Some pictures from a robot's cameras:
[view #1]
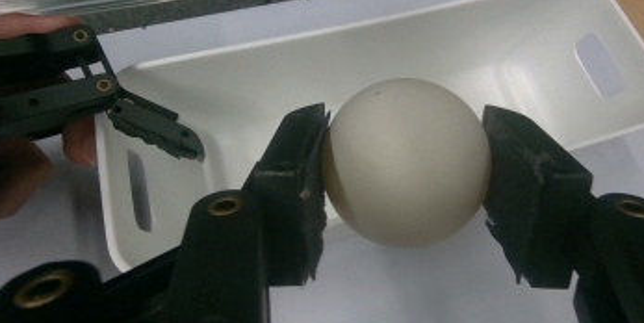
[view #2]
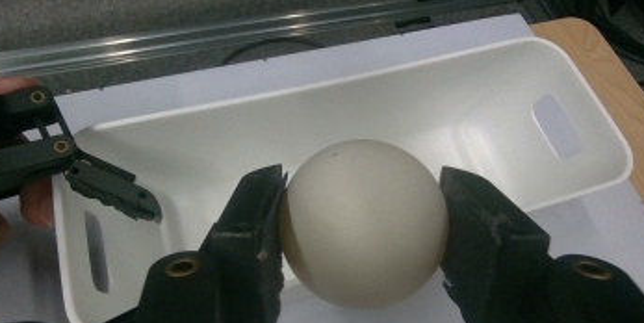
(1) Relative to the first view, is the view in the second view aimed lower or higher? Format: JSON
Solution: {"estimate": "higher"}
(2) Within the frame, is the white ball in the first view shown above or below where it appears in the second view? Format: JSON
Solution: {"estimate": "above"}
